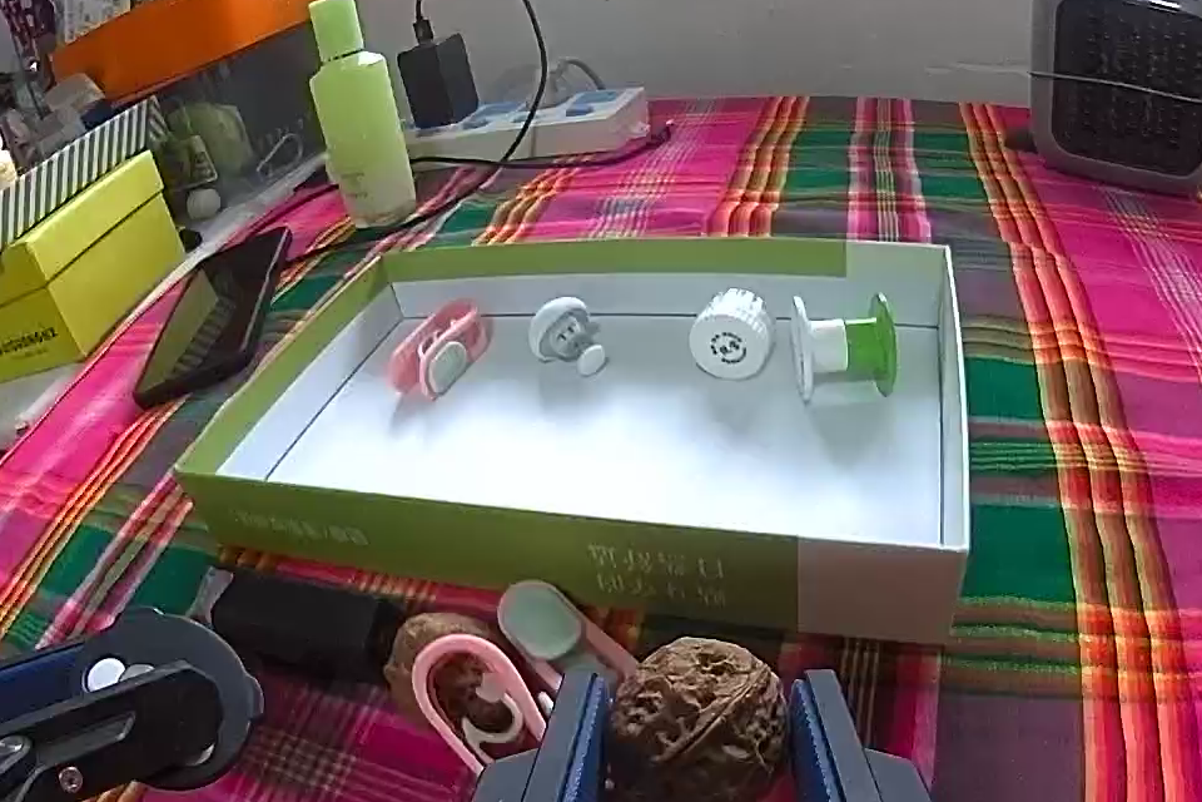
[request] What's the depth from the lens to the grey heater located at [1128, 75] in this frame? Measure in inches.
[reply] about 13 inches
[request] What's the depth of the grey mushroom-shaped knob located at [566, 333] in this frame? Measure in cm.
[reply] about 28 centimetres
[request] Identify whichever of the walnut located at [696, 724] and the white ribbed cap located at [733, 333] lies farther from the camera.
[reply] the white ribbed cap
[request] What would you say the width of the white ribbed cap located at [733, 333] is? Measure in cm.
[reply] about 3 centimetres
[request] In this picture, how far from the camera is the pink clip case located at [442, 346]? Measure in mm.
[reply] about 283 millimetres
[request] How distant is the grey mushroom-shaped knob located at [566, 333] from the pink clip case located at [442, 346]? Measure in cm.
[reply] about 5 centimetres
